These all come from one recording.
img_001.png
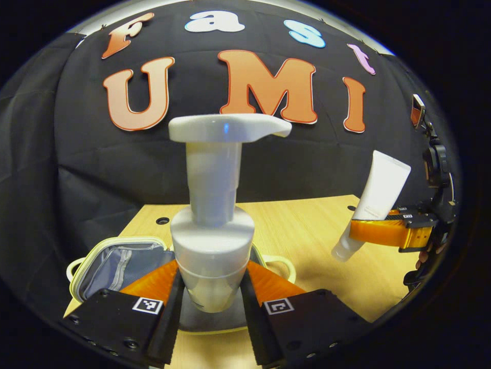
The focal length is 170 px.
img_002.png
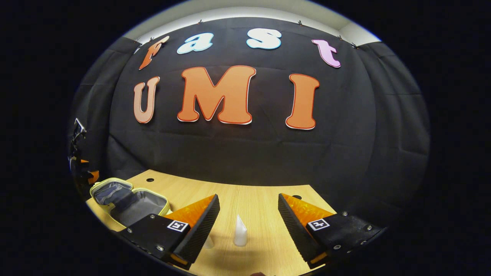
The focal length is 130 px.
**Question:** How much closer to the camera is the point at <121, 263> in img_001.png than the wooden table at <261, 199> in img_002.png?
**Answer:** 21.6 cm

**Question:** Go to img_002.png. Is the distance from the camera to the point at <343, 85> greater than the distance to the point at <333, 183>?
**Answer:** nope

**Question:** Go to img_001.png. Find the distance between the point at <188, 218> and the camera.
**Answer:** approximately 8.8 cm

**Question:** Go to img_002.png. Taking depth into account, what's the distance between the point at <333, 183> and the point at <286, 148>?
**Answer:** approximately 46.1 cm

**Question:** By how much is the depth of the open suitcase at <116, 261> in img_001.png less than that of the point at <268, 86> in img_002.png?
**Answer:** 18.8 cm

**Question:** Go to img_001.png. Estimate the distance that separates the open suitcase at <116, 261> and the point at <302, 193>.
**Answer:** approximately 79.0 cm

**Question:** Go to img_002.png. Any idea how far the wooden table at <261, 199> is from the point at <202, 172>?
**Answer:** approximately 34.1 cm

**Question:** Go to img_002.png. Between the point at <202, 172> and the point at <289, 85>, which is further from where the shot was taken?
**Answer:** the point at <202, 172>

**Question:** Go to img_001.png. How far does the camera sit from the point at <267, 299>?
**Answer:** approximately 7.4 cm

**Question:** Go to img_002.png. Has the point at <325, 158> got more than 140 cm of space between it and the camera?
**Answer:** nope

